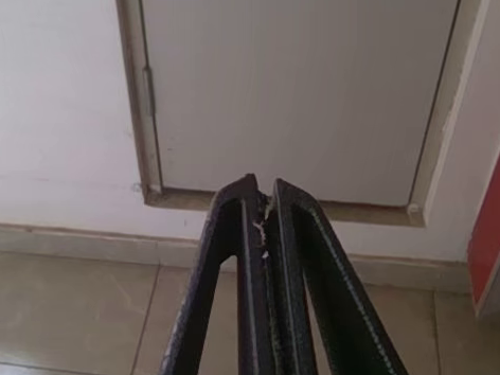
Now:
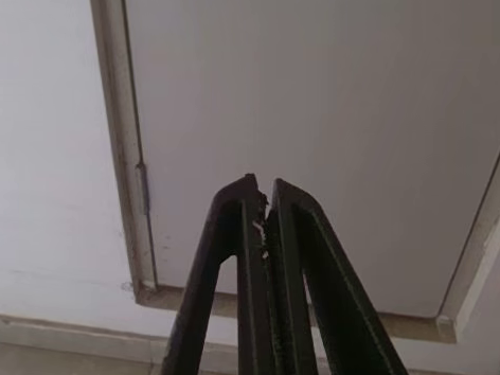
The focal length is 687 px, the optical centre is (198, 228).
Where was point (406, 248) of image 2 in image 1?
[376, 137]
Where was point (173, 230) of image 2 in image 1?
[175, 132]
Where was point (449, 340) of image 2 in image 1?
[419, 225]
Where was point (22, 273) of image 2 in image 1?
[44, 181]
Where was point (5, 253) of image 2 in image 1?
[30, 161]
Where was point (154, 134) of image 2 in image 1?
[158, 38]
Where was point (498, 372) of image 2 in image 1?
[462, 255]
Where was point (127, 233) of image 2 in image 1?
[136, 134]
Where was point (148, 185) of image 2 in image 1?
[154, 89]
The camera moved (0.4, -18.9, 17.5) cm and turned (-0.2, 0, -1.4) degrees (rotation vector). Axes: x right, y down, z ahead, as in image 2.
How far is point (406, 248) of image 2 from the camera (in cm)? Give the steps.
Same point in image 1: (376, 137)
Lens distortion: small
Corrected for the turn = (376, 137) rotated by (0.2, 0, 1.4) degrees = (378, 139)
Shift in y = 139 − 248 = -109 px
Pixels from centre = 139 − 228 = -89 px
Depth = (focal length × move down − pixels from centre × move ahead) ÷ shift = (687 × (-18.9) − (-89) × 17.5) ÷ (-109) = (-12984.3 − (-1557.5)) ÷ (-109) = -11426.8 ÷ (-109) = 104.8 cm
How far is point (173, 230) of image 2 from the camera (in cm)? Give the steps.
Same point in image 1: (175, 132)
Lens distortion: small
Corrected for the turn = (175, 132) rotated by (0.2, 0, 1.4) degrees = (177, 129)
Shift in y = 129 − 230 = -101 px
Pixels from centre = 129 − 228 = -99 px
Depth = (focal length × move down − pixels from centre × move ahead) ÷ shift = (687 × (-18.9) − (-99) × 17.5) ÷ (-101) = (-12984.3 − (-1732.5)) ÷ (-101) = -11251.8 ÷ (-101) = 111.4 cm
